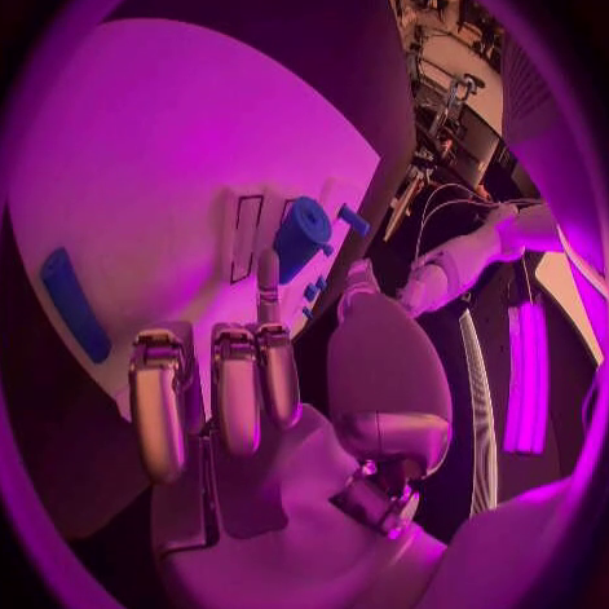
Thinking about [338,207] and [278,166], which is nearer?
[278,166]

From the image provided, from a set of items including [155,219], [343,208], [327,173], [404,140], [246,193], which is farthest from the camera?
[404,140]

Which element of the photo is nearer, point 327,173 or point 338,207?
point 327,173

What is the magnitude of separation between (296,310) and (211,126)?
0.28m

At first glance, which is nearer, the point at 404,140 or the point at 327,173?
the point at 327,173

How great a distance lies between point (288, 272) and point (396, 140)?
0.34 m

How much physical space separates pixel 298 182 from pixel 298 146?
1.06 inches

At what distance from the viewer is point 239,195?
0.09 metres

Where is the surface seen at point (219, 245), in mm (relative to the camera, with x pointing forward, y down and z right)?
(107, -33, -58)

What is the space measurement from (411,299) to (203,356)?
394 millimetres

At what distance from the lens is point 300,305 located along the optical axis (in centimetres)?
33.5

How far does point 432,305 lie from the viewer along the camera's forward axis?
351mm

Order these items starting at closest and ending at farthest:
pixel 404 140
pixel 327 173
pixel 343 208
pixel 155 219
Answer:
pixel 155 219 < pixel 327 173 < pixel 343 208 < pixel 404 140

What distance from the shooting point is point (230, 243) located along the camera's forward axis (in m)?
0.10

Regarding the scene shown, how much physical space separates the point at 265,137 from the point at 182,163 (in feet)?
0.17

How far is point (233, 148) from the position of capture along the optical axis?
2.98 inches

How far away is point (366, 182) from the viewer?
26.1 centimetres

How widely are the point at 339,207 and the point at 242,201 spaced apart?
16.8 cm

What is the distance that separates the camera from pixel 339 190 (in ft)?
0.65

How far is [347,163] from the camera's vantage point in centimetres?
17.6

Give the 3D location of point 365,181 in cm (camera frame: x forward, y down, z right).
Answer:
(25.3, -16.3, 10.2)

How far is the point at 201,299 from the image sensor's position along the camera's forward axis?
118 millimetres

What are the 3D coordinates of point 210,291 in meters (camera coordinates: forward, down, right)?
(0.122, -0.008, -0.073)
